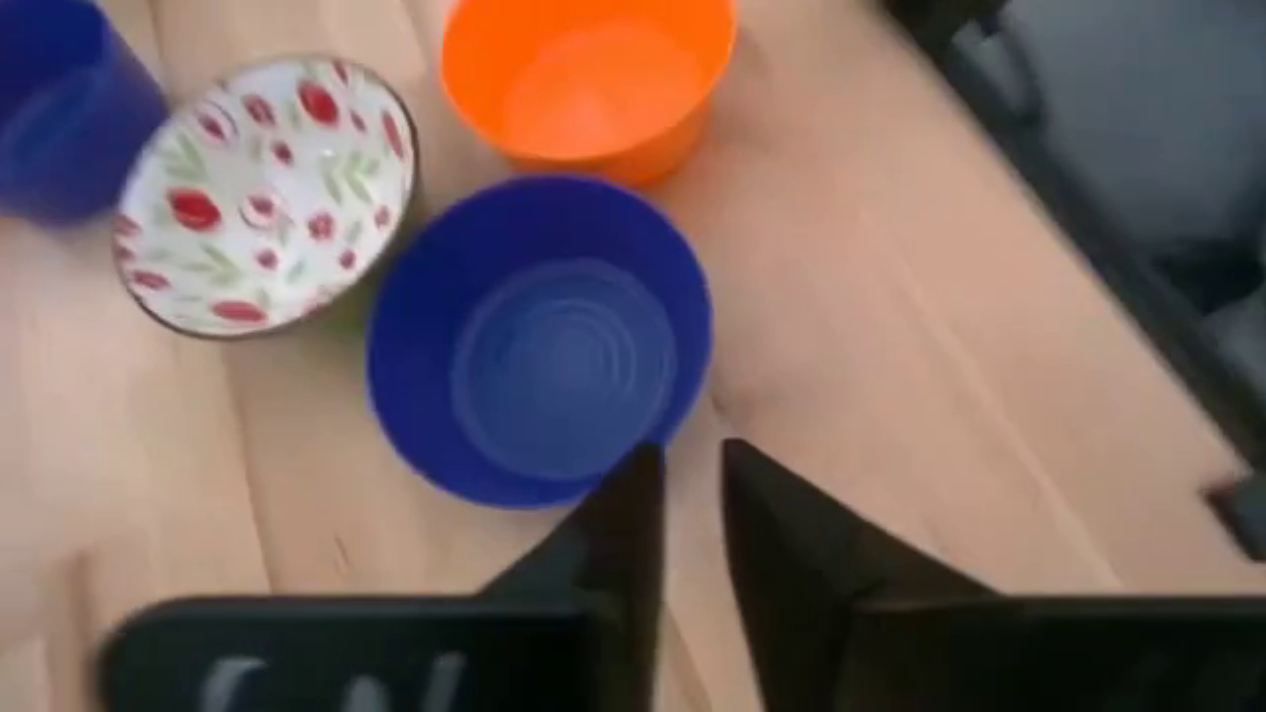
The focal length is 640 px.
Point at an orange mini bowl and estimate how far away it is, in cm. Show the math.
Location: (582, 78)
Edges: (448, 92), (711, 92)
Size in pixels = 711 - 448 = 263 px
Actual size ≈ 11.3 cm
Depth = focal length · actual size / size in pixels = 640 · 11.3 / 263 = 27.5 cm
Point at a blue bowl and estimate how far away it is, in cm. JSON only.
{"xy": [542, 325], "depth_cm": 26.1}
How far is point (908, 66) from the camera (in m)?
0.287
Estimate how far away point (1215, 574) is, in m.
0.210
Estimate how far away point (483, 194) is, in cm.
23.7
